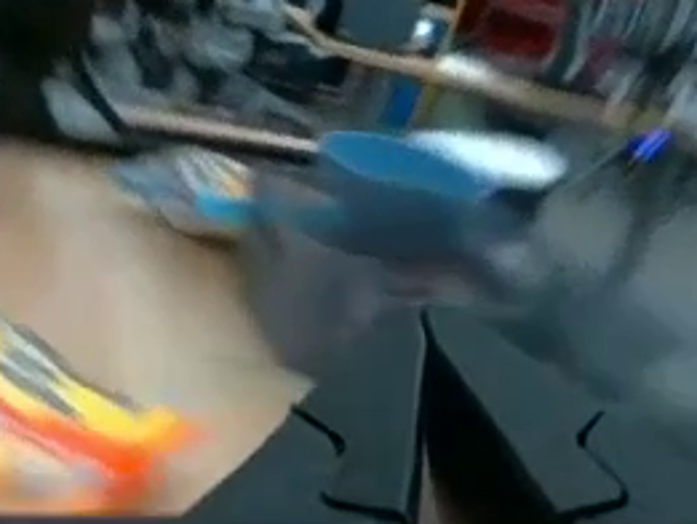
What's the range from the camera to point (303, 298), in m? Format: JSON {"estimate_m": 0.510}
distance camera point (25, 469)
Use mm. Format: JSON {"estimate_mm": 317}
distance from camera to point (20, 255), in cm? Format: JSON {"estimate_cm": 53.3}
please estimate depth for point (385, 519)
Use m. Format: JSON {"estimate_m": 0.057}
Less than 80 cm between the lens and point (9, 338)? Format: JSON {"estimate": true}
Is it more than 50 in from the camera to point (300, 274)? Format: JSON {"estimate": false}
